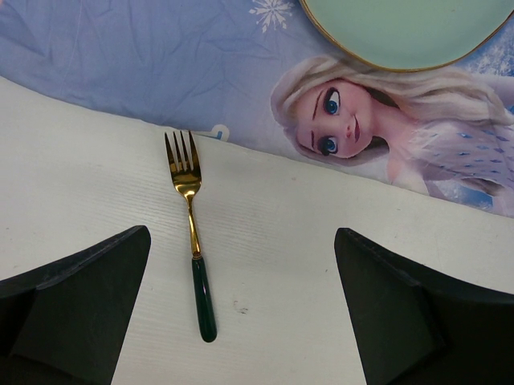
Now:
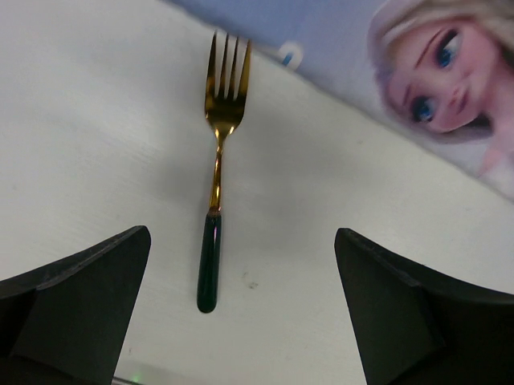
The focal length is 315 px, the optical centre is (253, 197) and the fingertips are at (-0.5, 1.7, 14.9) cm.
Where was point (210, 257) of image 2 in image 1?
[203, 293]
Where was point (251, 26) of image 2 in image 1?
[188, 121]
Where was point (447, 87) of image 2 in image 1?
[341, 126]
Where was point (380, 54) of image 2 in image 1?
[284, 117]
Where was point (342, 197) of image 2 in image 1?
[295, 221]
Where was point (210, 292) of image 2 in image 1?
[210, 323]
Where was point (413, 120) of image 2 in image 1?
[323, 155]
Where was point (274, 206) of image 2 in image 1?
[243, 241]
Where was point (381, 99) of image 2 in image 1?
[295, 145]
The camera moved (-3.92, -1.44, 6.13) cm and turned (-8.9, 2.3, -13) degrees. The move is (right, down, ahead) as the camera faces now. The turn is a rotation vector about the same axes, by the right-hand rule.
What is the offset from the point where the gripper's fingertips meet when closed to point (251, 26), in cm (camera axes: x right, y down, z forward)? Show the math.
Match in image 1: (188, 121)
Lens distortion: small
Corrected for the turn = (188, 121) rotated by (8.9, -2.3, 13) degrees = (197, 51)
Disparity in x = 197 − 251 = -54 px
Pixels from centre = 197 − 253 = -56 px
Depth = (focal length × move right − pixels from centre × move ahead) ÷ disparity = (315 × (-3.92) − (-56) × 6.13) ÷ (-54) = (-1234.8 − (-343.28)) ÷ (-54) = -891.52 ÷ (-54) = 16.5 cm
Right of the camera = (x − centre x) × depth ÷ focal length = (251 − 253) × 16.5 ÷ 315 = -0.1 cm
Down from the camera = (y − centre y) × depth ÷ focal length = (26 − 197) × 16.5 ÷ 315 = -9.0 cm
From the fingertips = (right, down, depth) − fingertips = (-0.1, -9.0, 16.5) − (-0.5, 1.7, 14.9) = (0.4, -10.7, 1.6) cm
If I closed now, would that point be between the fingertips? no
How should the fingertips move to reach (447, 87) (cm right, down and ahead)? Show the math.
Match in image 1: (341, 126)
Lens distortion: small
Corrected for the turn = (341, 126) rotated by (8.9, -2.3, 13) degrees = (351, 95)
Disparity in x = 351 − 447 = -96 px
Pixels from centre = 351 − 253 = 98 px
Depth = (focal length × move right − pixels from centre × move ahead) ÷ disparity = (315 × (-3.92) − 98 × 6.13) ÷ (-96) = (-1234.8 − 600.74) ÷ (-96) = -1835.54 ÷ (-96) = 19.1 cm
Right of the camera ≈ 11.9 cm
Down from the camera ≈ -6.8 cm
From the fingertips = (right, down, depth) − fingertips = (11.9, -6.8, 19.1) − (-0.5, 1.7, 14.9) = (12.4, -8.5, 4.2) cm
If I closed now, would that point be between the fingertips? no
